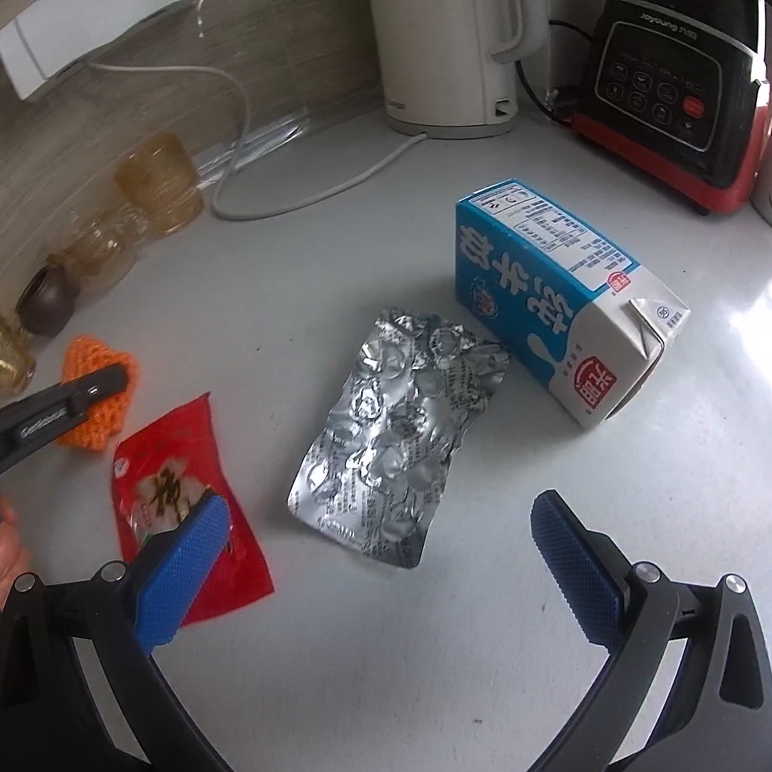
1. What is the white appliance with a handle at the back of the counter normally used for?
It is an electric kettle, normally used for boiling water.
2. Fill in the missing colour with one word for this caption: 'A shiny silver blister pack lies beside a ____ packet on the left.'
Red
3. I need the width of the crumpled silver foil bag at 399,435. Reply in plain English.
The span of the crumpled silver foil bag at 399,435 from edge to edge is 5.5 cm.
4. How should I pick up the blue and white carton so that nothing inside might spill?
Grip it gently around its sides without squeezing, and keep it steady as you lift.
